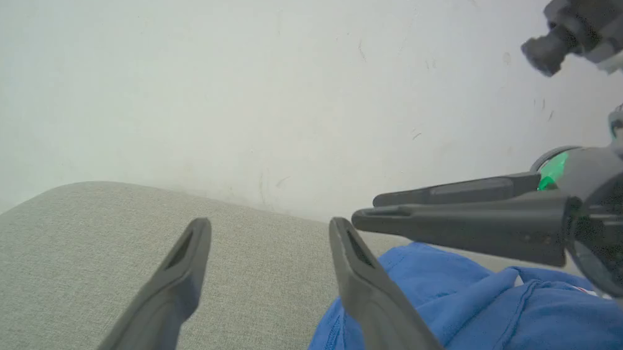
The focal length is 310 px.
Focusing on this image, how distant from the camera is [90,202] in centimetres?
36.6

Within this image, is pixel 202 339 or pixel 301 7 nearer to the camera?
pixel 202 339

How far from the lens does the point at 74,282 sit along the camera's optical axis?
0.242 meters

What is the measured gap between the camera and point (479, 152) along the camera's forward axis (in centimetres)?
51.2

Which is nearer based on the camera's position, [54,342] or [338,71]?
[54,342]

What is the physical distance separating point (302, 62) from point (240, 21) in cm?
11.1

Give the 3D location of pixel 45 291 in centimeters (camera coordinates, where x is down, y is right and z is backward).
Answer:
(9.7, -22.1, -22.8)

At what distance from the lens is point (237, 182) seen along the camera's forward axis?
1.854ft

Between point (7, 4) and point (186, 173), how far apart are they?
0.407m

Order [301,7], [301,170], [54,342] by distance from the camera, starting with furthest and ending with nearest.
[301,170] > [301,7] > [54,342]

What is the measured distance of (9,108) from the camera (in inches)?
20.72

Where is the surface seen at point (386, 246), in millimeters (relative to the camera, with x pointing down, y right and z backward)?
(96, 99, -419)

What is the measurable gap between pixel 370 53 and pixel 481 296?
348 millimetres

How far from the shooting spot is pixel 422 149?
1.695ft

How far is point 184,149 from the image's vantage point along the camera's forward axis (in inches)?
21.42

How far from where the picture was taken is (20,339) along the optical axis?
0.188 metres

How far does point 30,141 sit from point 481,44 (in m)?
0.810
